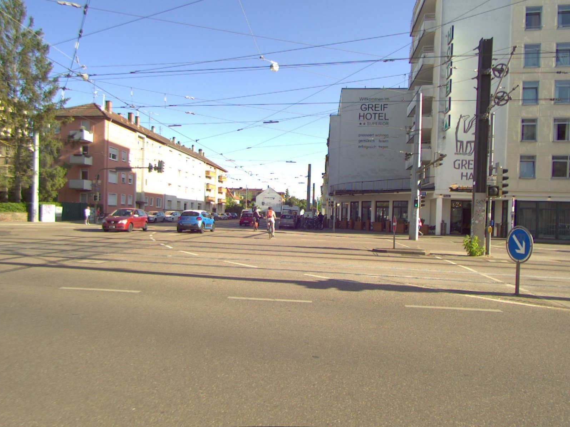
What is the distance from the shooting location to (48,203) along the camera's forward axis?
109ft

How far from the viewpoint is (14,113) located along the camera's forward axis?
29421mm

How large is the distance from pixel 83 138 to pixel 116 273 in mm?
41442

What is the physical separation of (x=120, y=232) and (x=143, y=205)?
121 ft

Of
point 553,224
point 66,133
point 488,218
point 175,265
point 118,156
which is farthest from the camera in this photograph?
point 118,156

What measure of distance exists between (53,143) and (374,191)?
1317 inches

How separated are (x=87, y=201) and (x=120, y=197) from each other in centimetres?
677

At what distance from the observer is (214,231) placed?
2045 centimetres

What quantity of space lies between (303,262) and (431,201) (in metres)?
27.6

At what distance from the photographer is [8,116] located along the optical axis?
2951 centimetres

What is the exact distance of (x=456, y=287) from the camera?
6.82 metres

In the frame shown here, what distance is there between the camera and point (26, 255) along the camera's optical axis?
29.3 feet

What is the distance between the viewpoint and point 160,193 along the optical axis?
5718 cm

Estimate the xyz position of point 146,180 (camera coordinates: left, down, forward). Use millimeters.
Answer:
(20894, -4731, 52262)

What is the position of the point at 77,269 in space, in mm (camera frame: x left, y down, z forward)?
(4429, 1145, 7367)

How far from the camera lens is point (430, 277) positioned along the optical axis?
7.83 metres

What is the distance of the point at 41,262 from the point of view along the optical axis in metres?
7.97

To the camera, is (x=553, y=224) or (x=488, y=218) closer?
(x=553, y=224)

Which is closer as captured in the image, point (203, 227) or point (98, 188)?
point (203, 227)

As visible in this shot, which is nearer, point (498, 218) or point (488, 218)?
point (498, 218)

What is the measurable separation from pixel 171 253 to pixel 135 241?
4295 millimetres

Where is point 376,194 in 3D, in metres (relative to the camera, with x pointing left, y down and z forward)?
(-9.71, -1.99, 37.45)

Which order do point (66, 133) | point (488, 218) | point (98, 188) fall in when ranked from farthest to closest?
1. point (98, 188)
2. point (66, 133)
3. point (488, 218)
